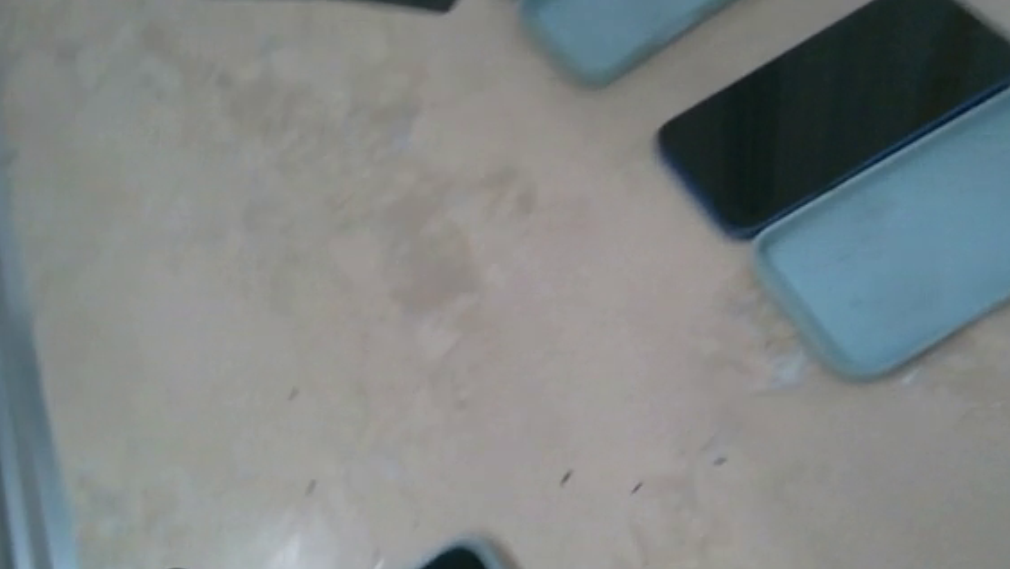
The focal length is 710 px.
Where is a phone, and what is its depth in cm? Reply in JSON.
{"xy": [910, 60], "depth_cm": 30.6}
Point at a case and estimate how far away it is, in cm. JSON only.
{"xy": [978, 212], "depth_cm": 28.0}
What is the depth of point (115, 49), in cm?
43.5
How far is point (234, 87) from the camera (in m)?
0.40
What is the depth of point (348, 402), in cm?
30.7
